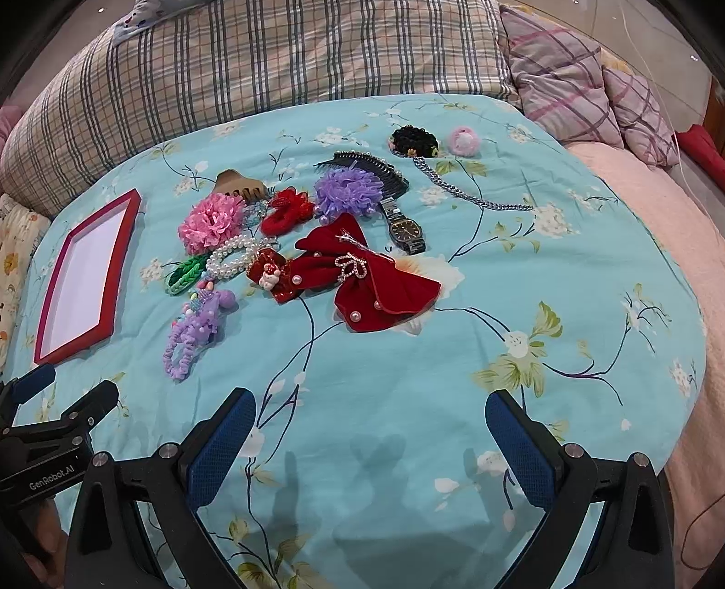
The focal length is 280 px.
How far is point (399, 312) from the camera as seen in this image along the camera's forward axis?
19.0 centimetres

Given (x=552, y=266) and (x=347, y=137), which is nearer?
(x=552, y=266)

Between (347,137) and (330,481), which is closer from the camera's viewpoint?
(330,481)

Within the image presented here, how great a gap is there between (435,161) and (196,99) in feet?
1.57

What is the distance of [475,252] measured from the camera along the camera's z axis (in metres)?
0.24

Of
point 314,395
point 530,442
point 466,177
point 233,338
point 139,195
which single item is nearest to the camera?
point 530,442

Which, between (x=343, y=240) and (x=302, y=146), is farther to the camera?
(x=302, y=146)

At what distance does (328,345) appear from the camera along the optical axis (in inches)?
7.37

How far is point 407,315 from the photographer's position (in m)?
0.20

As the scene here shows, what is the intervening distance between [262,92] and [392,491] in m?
0.63

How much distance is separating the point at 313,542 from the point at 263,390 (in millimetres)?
105

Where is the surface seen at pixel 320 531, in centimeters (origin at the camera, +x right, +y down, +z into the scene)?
(-2.5, 13.5, 11.8)

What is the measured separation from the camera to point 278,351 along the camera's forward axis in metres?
0.20

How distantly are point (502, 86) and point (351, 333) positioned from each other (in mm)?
662

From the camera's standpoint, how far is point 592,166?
1.459 ft

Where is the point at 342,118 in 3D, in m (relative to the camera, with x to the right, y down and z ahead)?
(-0.035, -0.298, 0.411)

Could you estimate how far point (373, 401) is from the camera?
0.16 m

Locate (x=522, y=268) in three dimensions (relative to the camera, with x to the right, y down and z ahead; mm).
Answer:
(139, -24, 218)

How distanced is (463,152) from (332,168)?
0.588ft

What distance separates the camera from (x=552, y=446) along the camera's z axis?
0.205 feet

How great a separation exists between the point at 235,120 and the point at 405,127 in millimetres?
342

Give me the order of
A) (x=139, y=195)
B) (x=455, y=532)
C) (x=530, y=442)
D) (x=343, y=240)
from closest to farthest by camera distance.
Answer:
(x=530, y=442)
(x=455, y=532)
(x=343, y=240)
(x=139, y=195)

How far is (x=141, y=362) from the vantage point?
0.22 metres
